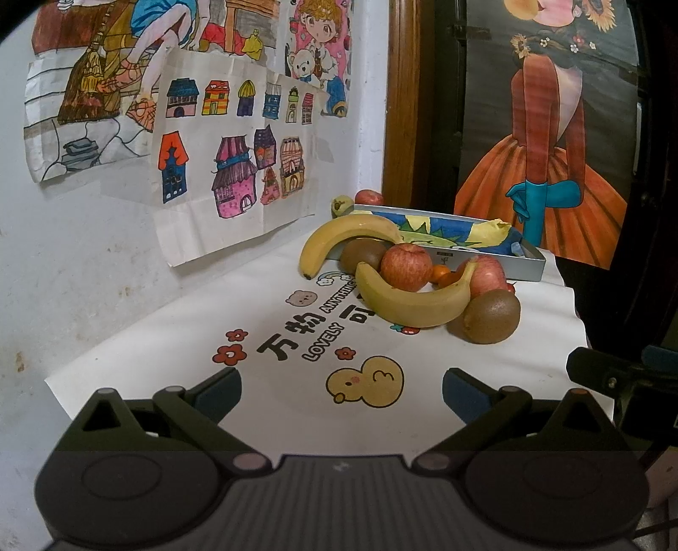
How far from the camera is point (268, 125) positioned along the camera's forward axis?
41.4cm

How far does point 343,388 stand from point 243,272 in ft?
0.81

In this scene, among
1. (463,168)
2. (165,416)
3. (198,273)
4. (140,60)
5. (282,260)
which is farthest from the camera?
(463,168)

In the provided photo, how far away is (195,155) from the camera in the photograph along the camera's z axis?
32.1cm

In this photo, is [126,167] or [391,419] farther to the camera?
[126,167]

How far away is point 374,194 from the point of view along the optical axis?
2.366 feet

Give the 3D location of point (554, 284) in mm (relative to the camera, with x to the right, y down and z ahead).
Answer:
(346, -16, 425)

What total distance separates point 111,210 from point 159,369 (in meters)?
0.17

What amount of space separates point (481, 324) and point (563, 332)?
0.467 ft

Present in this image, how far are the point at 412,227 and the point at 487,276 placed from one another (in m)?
0.36

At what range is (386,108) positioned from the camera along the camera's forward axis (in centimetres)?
67.1

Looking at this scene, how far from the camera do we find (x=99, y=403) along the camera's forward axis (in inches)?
2.62

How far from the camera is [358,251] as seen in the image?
0.42 m

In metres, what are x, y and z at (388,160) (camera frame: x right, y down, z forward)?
(0.118, -0.334, 0.732)

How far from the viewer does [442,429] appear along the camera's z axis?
207 millimetres

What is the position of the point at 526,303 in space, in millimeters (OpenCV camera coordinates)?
(254, 13, 377)

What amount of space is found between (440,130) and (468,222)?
38.8cm

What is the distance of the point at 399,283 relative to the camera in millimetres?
373

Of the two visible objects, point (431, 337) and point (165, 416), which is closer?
point (165, 416)

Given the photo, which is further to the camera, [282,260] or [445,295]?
[282,260]

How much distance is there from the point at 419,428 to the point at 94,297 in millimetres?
323

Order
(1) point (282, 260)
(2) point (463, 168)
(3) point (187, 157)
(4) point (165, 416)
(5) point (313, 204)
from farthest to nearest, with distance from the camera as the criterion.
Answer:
1. (2) point (463, 168)
2. (5) point (313, 204)
3. (1) point (282, 260)
4. (3) point (187, 157)
5. (4) point (165, 416)

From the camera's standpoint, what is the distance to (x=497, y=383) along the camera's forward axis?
246 millimetres
